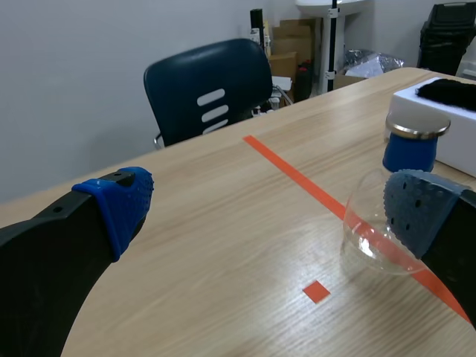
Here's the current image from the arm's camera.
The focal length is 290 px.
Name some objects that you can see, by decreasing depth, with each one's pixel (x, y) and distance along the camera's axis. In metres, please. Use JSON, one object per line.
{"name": "cardboard box", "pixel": [287, 39], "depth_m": 2.359}
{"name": "cardboard box", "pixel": [314, 24], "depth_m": 2.359}
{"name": "cardboard box", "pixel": [282, 65], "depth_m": 2.284}
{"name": "cardboard box", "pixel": [341, 80], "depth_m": 2.241}
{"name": "clear plastic bag", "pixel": [360, 63], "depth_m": 2.177}
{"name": "black plastic bin", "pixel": [448, 31], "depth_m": 1.980}
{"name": "black pole", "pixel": [256, 19], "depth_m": 1.721}
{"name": "black pole", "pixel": [332, 40], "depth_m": 1.246}
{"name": "dark blue chair", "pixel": [193, 93], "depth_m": 0.872}
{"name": "black fuzzy object", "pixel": [451, 92], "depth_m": 0.422}
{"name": "white box", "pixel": [456, 149], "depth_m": 0.404}
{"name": "clear glass cup", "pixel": [368, 237], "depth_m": 0.274}

